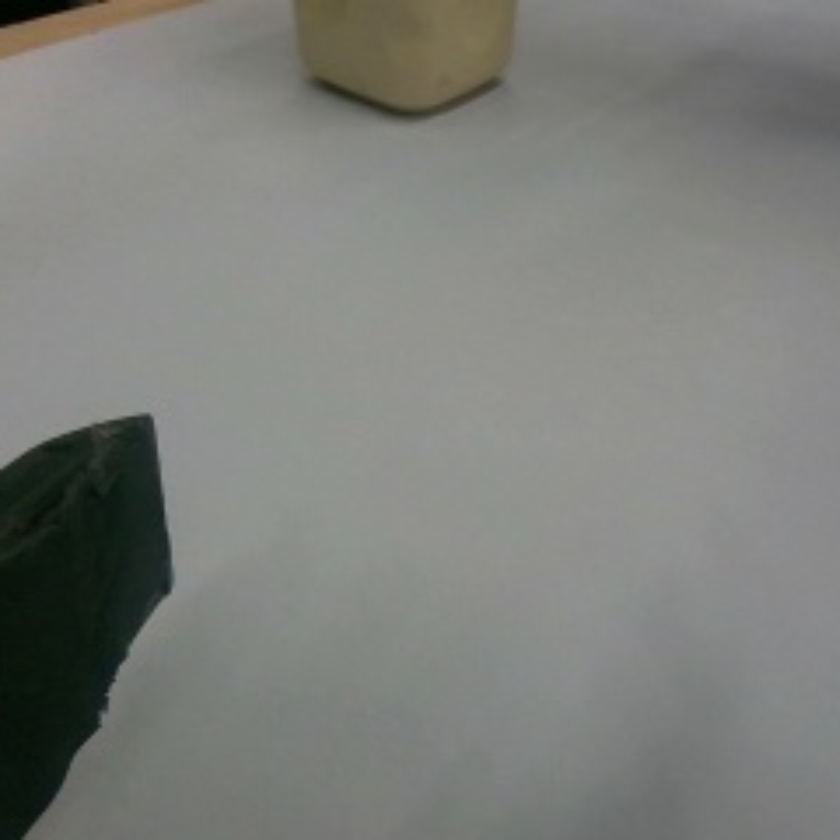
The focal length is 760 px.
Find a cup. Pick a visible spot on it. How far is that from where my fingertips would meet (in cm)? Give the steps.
Where the fingertips would meet: pixel (534, 471), depth ≈ 11.4 cm
Cup: pixel (407, 43), depth ≈ 31.3 cm
Ahead = object depth - fingertip depth = 31.3 - 11.4 = 19.9 cm
Right of the fingertips ≈ -3.5 cm
Down from the fingertips ≈ -16.4 cm
Straight-line distance = √(ahead² + right² + down²) = √(19.9² + (-3.5)² + (-16.4)²) = 26.0 cm
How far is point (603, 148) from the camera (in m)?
0.33
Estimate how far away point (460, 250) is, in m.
0.27
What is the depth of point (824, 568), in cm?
18.2
